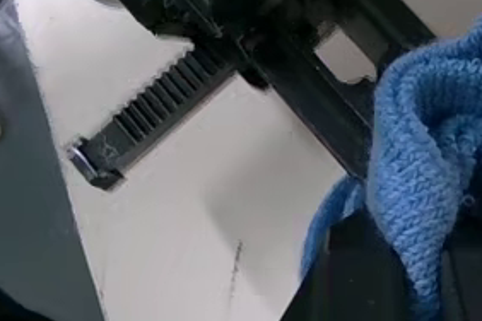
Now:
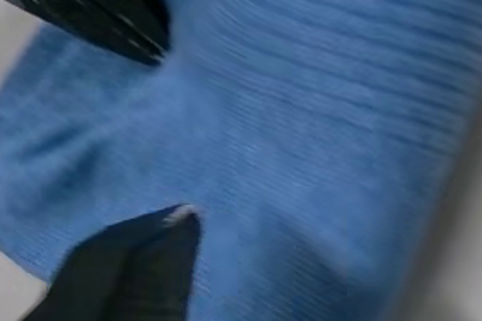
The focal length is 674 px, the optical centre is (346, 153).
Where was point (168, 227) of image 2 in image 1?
on the gripper
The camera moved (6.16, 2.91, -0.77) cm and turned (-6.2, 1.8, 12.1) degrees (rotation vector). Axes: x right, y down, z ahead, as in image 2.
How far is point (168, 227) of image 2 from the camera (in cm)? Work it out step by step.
Match in image 1: it moves with the camera, so can't triangulate
Depth ≈ 9.0 cm
